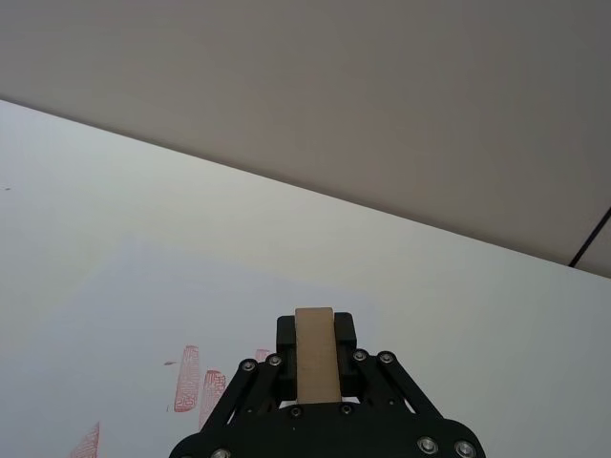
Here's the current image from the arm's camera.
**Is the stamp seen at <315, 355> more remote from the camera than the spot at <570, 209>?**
no

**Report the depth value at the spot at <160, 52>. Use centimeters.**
The depth is 40.5 centimeters.

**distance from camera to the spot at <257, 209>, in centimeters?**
Depth: 36.2 centimeters.

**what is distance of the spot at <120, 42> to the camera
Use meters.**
It's roughly 0.413 meters from the lens.

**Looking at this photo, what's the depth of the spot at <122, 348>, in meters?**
It's 0.240 meters away.

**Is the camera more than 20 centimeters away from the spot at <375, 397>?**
no

